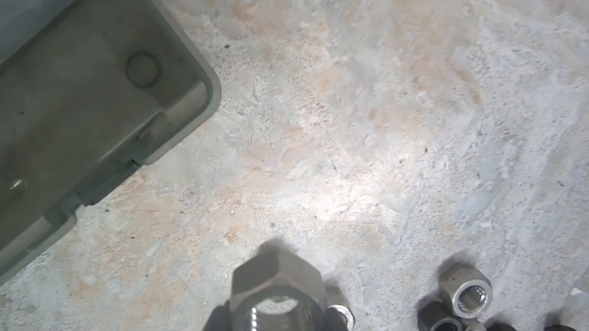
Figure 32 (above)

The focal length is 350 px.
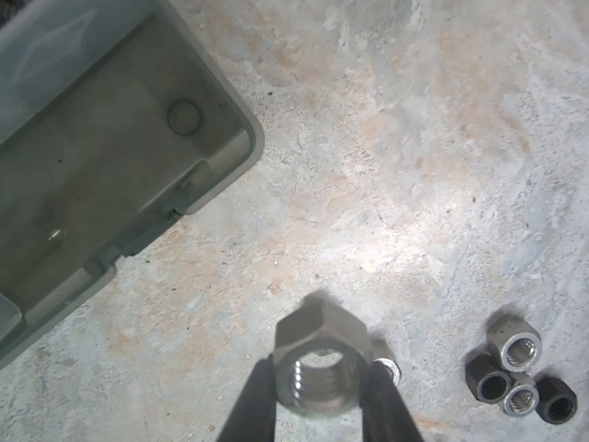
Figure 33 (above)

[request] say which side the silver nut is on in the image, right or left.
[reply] Right.
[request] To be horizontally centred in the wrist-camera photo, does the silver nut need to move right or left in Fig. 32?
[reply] Left.
